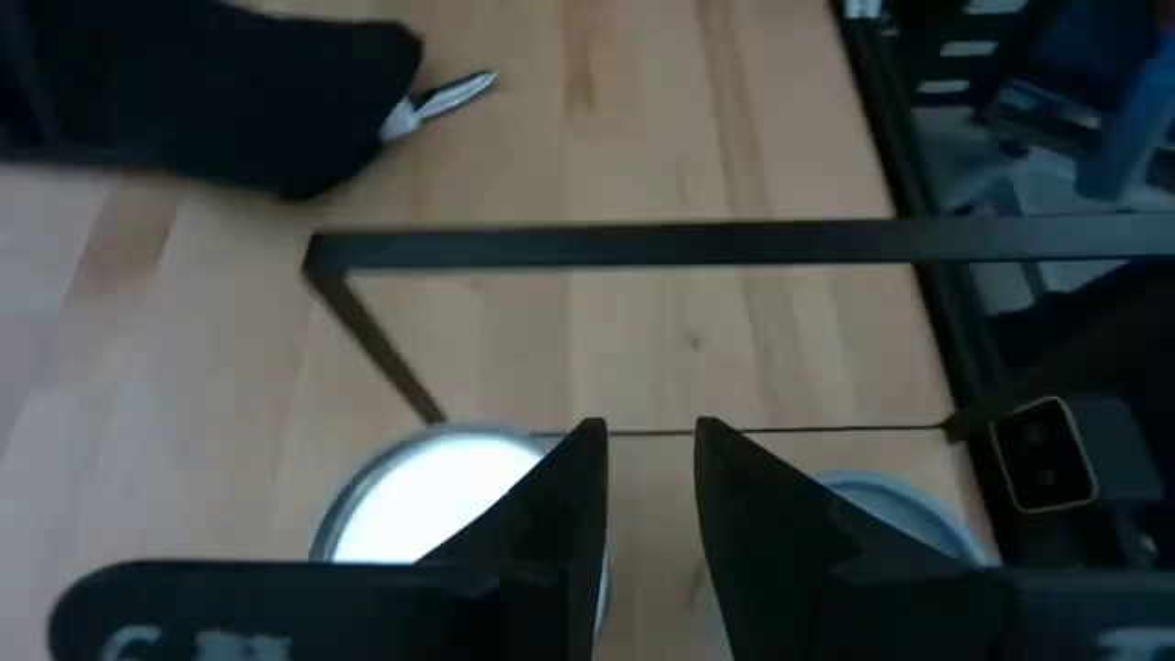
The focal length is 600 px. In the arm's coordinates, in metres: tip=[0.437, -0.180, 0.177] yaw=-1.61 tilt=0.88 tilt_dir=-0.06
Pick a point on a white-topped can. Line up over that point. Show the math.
White-topped can: pixel (432, 505)
Going straight down, the gripper lands at: (615, 564)
Error right in the picture ≈ -0.047 m
Error up in the picture ≈ -0.003 m
Picture right, in the arm's axes = (cos(yaw), sin(yaw)) = (cos(-1.61), sin(-1.61)) = (-0.039, -0.999)
Picture up, in the arm's axes = (-sin(yaw), cos(yaw)) = (0.999, -0.039)
Move = error right · picture right + error up · picture up = -0.047 · (-0.039, -0.999) + (-0.003) · (0.999, -0.039) = (-0.001, 0.047) m
Target = tip + move = (0.437, -0.180) + (-0.001, 0.047) = (0.436, -0.133) m
Distance to move = √((-0.001)² + 0.047²) = 0.047 m
Lined up to begin with (within 0.02 m)? 0.047 ≥ 0.02, so no
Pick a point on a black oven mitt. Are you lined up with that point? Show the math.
Black oven mitt: pixel (202, 92)
Going straight down, the gripper lands at: (615, 564)
Error right in the picture ≈ -0.251 m
Error up in the picture ≈ 0.279 m
Picture right, in the arm's axes = (cos(yaw), sin(yaw)) = (cos(-1.61), sin(-1.61)) = (-0.039, -0.999)
Picture up, in the arm's axes = (-sin(yaw), cos(yaw)) = (0.999, -0.039)
Move = error right · picture right + error up · picture up = -0.251 · (-0.039, -0.999) + 0.279 · (0.999, -0.039) = (0.289, 0.240) m
Target = tip + move = (0.437, -0.180) + (0.289, 0.240) = (0.726, 0.060) m
Distance to move = √(0.289² + 0.240²) = 0.376 m
Lined up (within 0.02 m)? 0.376 ≥ 0.02, so no
